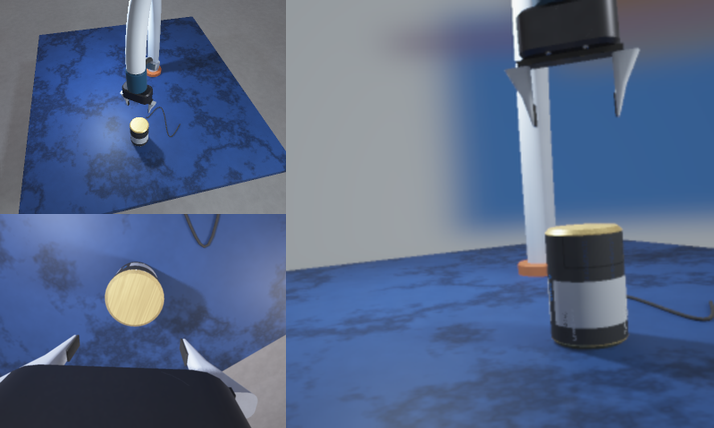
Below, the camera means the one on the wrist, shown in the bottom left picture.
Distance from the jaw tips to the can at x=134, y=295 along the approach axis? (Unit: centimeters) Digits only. 10.1
